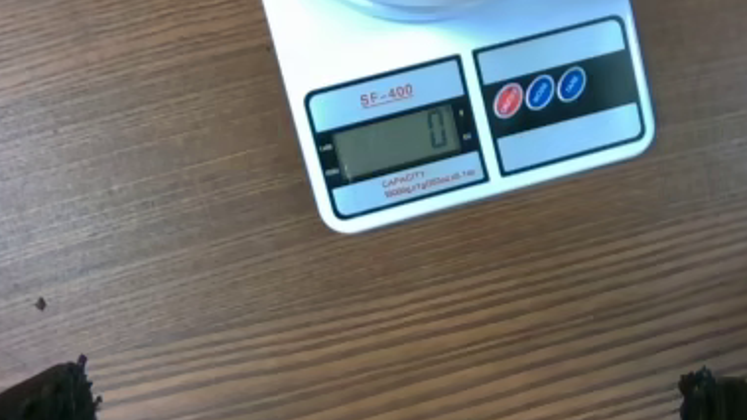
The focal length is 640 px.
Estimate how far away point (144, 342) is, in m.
0.279
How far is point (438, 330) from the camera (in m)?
0.290
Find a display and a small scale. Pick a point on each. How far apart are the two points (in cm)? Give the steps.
Display: at (393, 144), depth ≈ 27.0 cm
Small scale: at (472, 105), depth ≈ 27.2 cm
Difference across the image ≈ 3.7 cm
Depth difference = 27.2 − 27.0 = 0.2 cm
Straight-line distance = √(difference across the image² + depth difference²) = √(3.7² + 0.2²) = 3.7 cm
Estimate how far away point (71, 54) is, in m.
0.278
